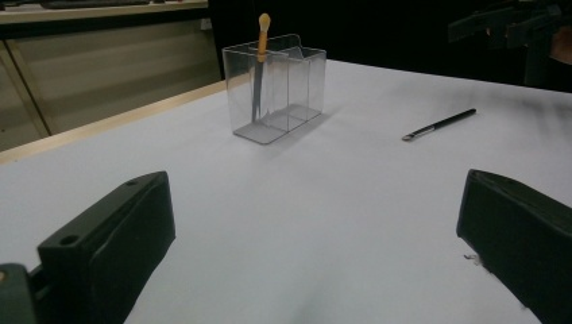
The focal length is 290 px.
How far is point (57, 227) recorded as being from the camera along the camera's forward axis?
0.23 m

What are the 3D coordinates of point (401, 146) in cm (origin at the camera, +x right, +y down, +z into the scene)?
(13.2, -1.8, 33.6)

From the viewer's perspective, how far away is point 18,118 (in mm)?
1144

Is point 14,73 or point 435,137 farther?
point 14,73

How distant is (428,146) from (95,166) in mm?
364

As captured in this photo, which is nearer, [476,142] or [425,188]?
[425,188]

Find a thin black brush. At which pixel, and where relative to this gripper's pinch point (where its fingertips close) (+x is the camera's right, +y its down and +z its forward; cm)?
(437,124), offset (18.3, -5.5, 25.7)

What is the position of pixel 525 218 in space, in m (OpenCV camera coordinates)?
(0.051, 0.012, 0.062)

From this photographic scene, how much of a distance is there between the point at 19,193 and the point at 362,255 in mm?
305

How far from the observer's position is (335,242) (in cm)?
21.5

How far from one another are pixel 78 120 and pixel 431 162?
1.52m

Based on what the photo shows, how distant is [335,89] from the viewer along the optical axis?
0.51m

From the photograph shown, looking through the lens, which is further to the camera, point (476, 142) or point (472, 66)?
point (472, 66)

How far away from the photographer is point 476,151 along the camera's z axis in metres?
0.32

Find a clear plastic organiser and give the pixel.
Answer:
(277, 85)

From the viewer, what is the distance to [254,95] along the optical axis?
1.040ft

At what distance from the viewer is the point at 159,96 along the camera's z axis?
162.4 centimetres

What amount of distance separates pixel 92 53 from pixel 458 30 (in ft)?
4.74

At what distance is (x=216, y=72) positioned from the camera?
1.89 meters
